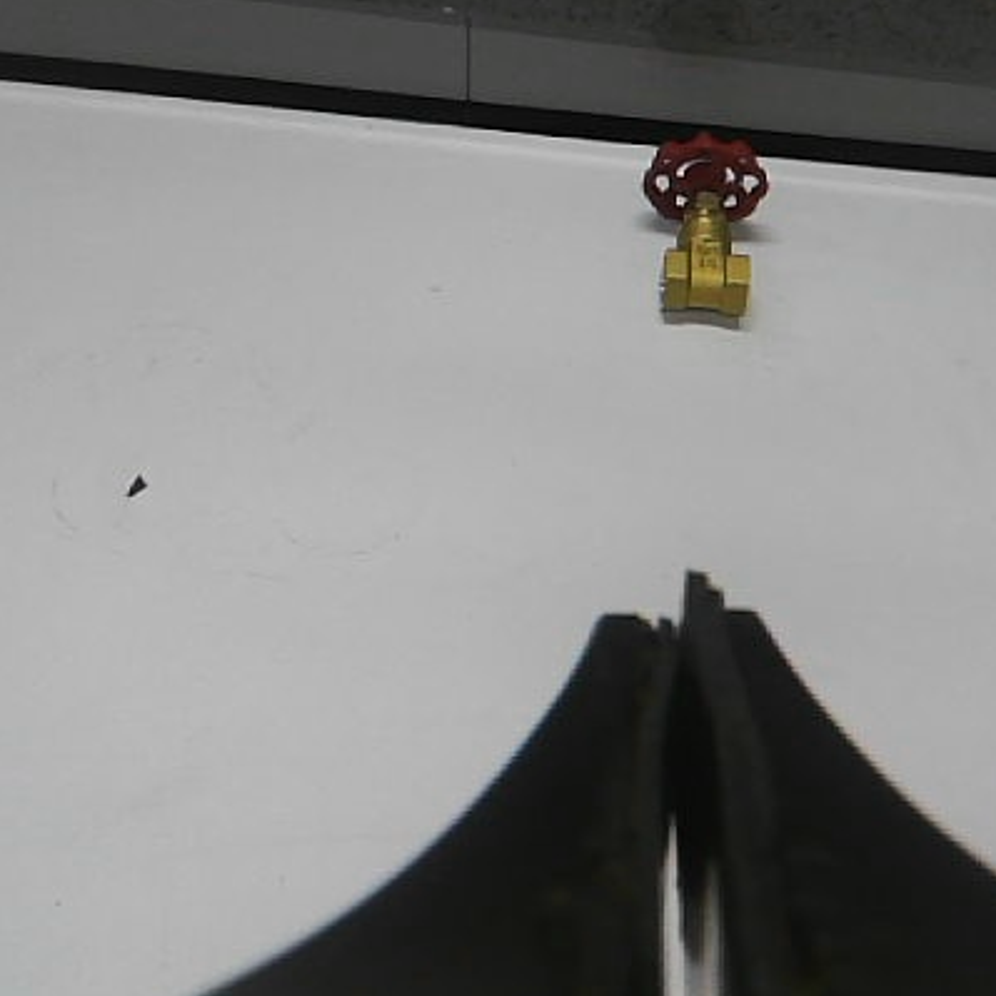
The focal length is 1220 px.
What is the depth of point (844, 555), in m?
0.417
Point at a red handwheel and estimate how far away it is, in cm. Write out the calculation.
Pixel: (702, 166)
Edge pixels: (645, 175), (765, 175)
Size in the image = 765 − 645 = 120 px
Real size ≈ 5.0 cm
Distance = focal length × real size ÷ size in the image = 1220 × 5.0 ÷ 120 = 50.8 cm
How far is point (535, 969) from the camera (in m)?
0.063
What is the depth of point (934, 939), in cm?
6.7
